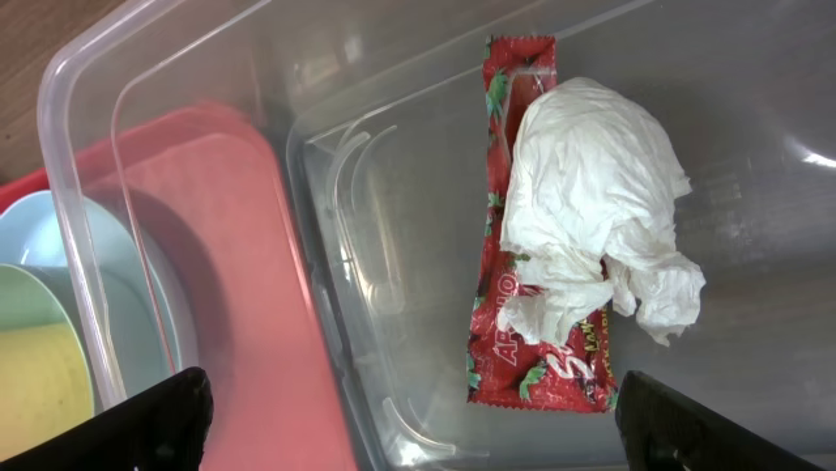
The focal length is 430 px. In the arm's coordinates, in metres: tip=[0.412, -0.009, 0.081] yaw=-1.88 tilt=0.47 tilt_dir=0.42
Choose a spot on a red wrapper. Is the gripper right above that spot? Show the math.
Red wrapper: at (549, 373)
Going straight down, the gripper lands at: (474, 312)
Offset right in the picture ≈ 0.028 m
Offset up in the picture ≈ -0.021 m
Picture right, in the arm's axes = (cos(yaw), sin(yaw)) = (cos(-1.88), sin(-1.88)) = (-0.304, -0.953)
Picture up, in the arm's axes = (-sin(yaw), cos(yaw)) = (0.953, -0.304)
Move = offset right × picture right + offset up × picture up = 0.028 × (-0.304, -0.953) + (-0.021) × (0.953, -0.304) = (-0.029, -0.020) m
New position = tip + move = (0.412, -0.009) + (-0.029, -0.020) = (0.383, -0.029) m
Length of the move = √((-0.029)² + (-0.020)²) = 0.035 m
Lined up (within 0.02 m)? 0.035 ≥ 0.02, so no
